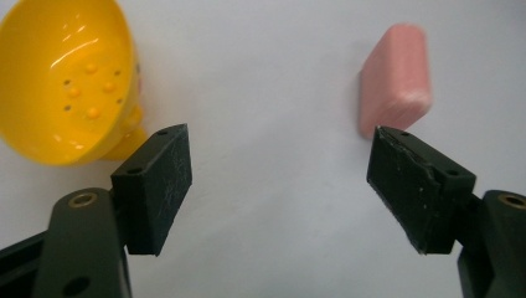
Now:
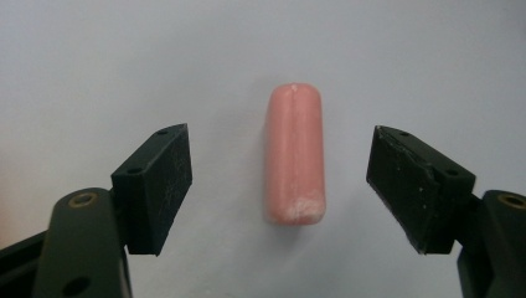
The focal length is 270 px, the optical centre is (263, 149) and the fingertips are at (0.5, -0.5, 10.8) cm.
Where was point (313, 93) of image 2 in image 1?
[420, 30]
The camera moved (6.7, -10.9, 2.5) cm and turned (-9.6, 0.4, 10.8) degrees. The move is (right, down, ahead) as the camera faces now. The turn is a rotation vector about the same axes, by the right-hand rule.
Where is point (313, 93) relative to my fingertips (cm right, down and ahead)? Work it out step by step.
Same point in image 1: (420, 30)
Lens distortion: small
Corrected for the turn = (420, 30) rotated by (9.6, -0.4, -10.8) degrees = (402, -59)
Disparity in y = -59 − 93 = -152 px
Pixels from centre = -59 − 149 = -208 px
Depth = (focal length × move down − pixels from centre × move ahead) / disparity = (270 × (-10.9) − (-208) × 2.5) / (-152) = (-2943 − (-520)) / (-152) = -2423 / (-152) = 15.9 cm
Right of the camera = (x − centre x) × depth / focal length = (313 − 263) × 15.9 / 270 = 2.9 cm
Down from the camera = (y − centre y) × depth / focal length = (93 − 149) × 15.9 / 270 = -3.3 cm
From the fingertips = (right, down, depth) − fingertips = (2.9, -3.3, 15.9) − (0.5, -0.5, 10.8) = (2.4, -2.8, 5.1) cm
Between the fingers? no
